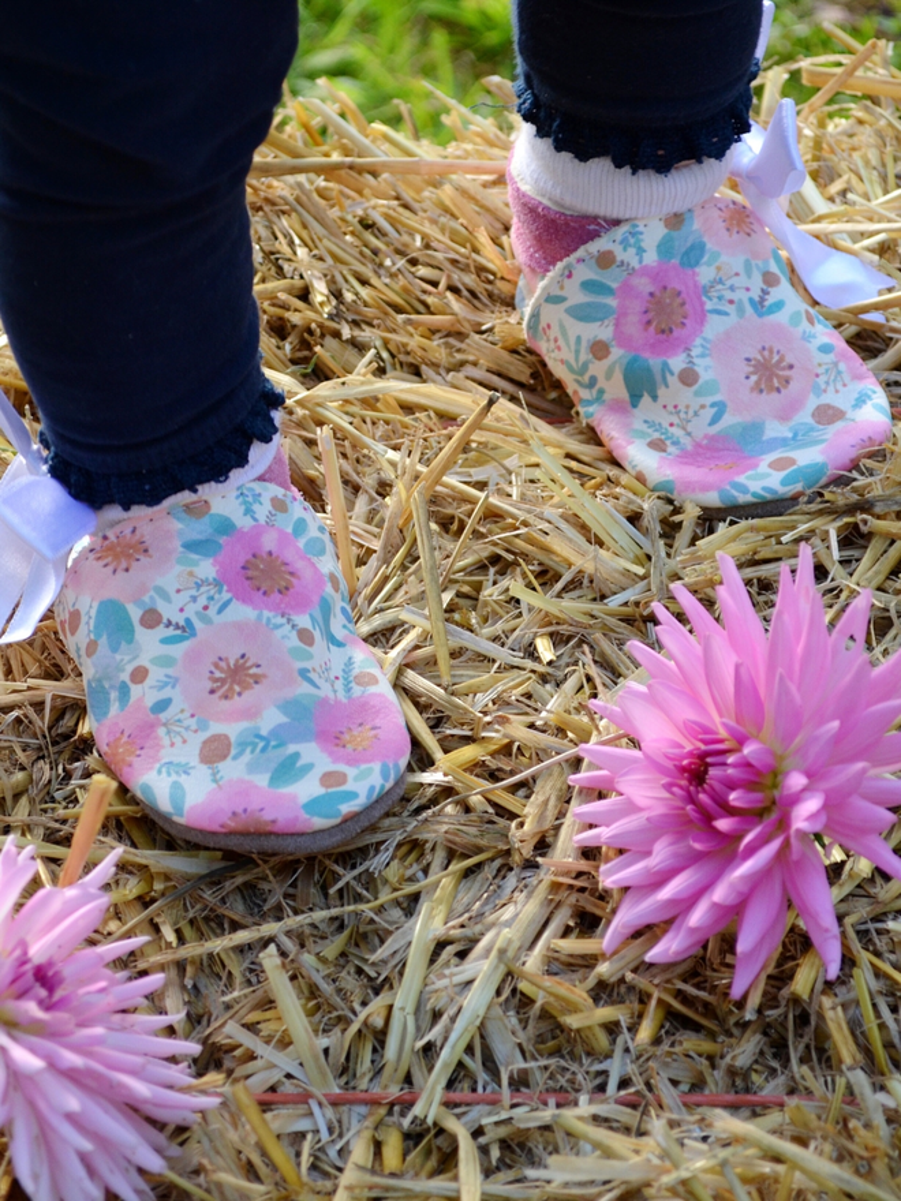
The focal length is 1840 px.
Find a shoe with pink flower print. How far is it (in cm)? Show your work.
Pixel: (234, 674)
Edges: (127, 516), (337, 844)
Span in pixels = √((337 - 127)² + (844 - 516)²) = 389 px
Actual span ≈ 8.8 cm
Distance = focal length · actual span / span in pixels = 1840 · 8.8 / 389 = 41.6 cm
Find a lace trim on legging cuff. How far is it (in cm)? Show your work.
Pixel: (638, 141)
Edges: (523, 119), (744, 133)
Span in pixels = √((744 - 523)² + (133 - 119)²) = 221 px
Actual span ≈ 5.6 cm
Distance = focal length · actual span / span in pixels = 1840 · 5.6 / 221 = 46.6 cm
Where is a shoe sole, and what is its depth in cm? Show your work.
Pixel: (284, 841)
Edges: (167, 833), (402, 794)
Span in pixels = √((402 - 167)² + (833 - 794)²) = 238 px
Actual span ≈ 5.2 cm
Distance = focal length · actual span / span in pixels = 1840 · 5.2 / 238 = 40.2 cm
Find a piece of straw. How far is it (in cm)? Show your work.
Pixel: (432, 587)
Edges: (418, 492), (447, 687)
Span in pixels = √((447 - 418)² + (687 - 492)²) = 197 px
Actual span ≈ 4.8 cm
Distance = focal length · actual span / span in pixels = 1840 · 4.8 / 197 = 44.8 cm
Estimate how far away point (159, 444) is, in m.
0.405
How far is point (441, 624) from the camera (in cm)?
44.5
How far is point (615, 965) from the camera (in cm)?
37.8
